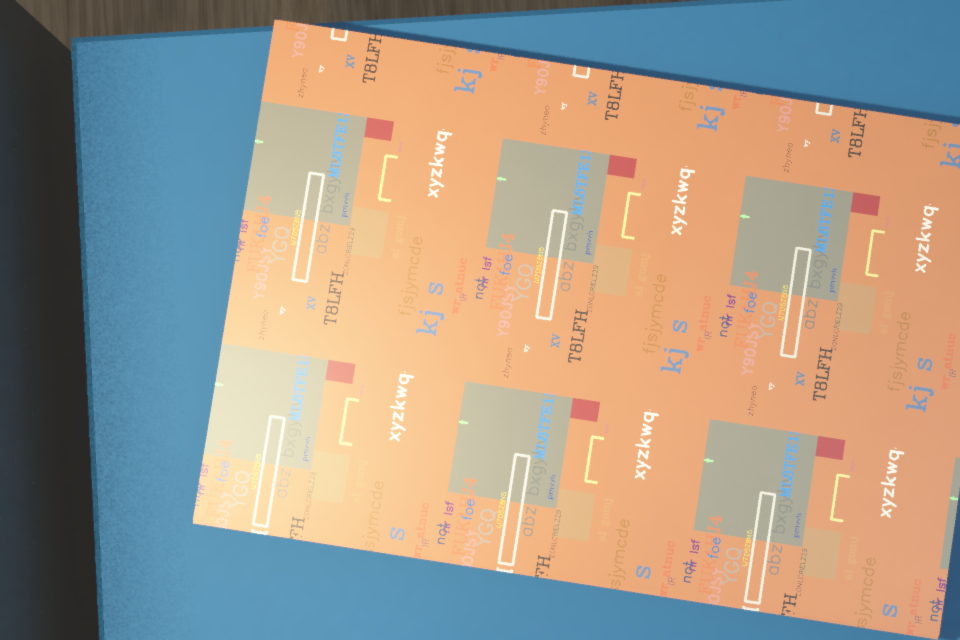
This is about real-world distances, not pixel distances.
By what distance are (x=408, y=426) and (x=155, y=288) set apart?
0.287ft

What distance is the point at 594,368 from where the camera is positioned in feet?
1.747

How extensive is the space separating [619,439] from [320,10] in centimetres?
82.4

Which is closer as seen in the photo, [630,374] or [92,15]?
[630,374]

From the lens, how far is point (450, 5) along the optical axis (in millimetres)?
1300

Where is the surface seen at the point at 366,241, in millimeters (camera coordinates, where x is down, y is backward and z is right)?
(-23, -535, -33)

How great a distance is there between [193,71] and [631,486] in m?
0.180

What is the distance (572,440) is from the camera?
0.531 m

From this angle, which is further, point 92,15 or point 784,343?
point 92,15

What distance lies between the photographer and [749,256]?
534 mm

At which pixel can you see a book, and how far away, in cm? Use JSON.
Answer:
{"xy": [595, 331], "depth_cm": 53.3}

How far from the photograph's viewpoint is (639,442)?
1.743 feet

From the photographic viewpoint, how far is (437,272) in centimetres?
53.4

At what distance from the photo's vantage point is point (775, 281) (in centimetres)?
53.4

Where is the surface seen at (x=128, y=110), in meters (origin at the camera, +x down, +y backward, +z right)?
(-0.063, -0.550, -0.106)

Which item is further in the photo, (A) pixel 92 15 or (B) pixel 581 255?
(A) pixel 92 15

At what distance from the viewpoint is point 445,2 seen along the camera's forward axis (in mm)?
1300

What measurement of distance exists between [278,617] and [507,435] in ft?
0.286
